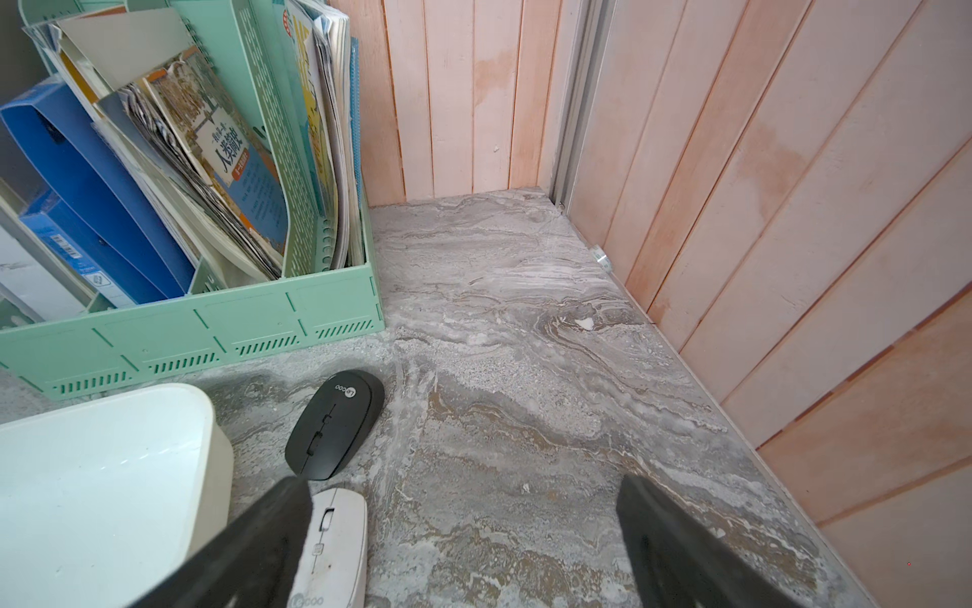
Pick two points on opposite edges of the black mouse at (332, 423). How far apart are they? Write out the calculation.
Actual size ≈ 6.1 cm
Edge pixels: (306, 406), (363, 442)
Apparent size = sqrt((363 - 306)^2 + (442 - 406)^2) = 67 px
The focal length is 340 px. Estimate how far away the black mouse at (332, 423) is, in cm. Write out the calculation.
Distance = focal length * actual size / apparent size = 340 * 6.1 / 67 = 31.0 cm
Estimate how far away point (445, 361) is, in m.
0.371
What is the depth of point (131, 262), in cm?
31.5
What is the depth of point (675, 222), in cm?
41.7
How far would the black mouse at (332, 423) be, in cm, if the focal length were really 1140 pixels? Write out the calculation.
Distance = focal length * actual size / apparent size = 1140 * 6.1 / 67 = 103.8 cm
